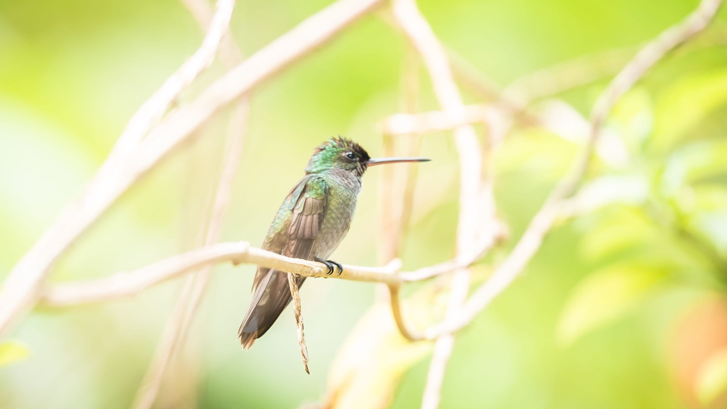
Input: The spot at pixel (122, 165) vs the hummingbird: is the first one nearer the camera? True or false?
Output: true
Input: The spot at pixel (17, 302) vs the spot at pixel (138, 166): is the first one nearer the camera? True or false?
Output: true
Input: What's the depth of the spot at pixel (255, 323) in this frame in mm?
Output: Close to 207 mm.
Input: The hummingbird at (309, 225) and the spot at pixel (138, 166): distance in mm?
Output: My estimate is 64 mm.
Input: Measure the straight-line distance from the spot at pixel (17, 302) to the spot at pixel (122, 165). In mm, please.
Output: I'd say 44 mm.
